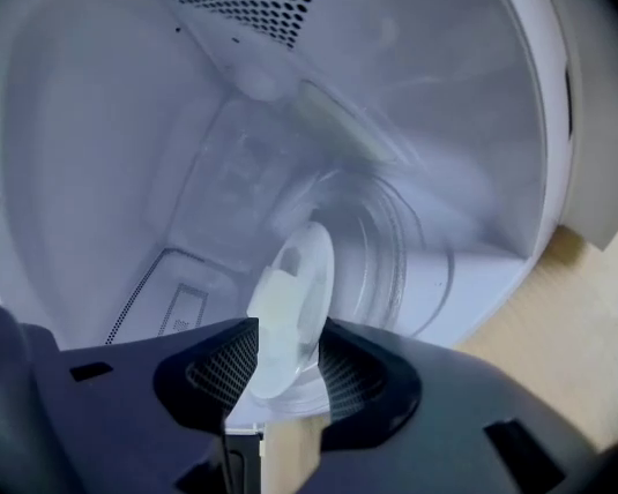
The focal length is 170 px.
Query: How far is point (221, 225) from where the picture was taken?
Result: 11 in
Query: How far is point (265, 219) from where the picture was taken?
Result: 12 in
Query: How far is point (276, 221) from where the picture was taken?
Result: 12 in
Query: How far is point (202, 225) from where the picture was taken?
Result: 10 in
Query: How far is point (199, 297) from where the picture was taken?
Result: 10 in
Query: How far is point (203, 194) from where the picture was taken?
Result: 9 in
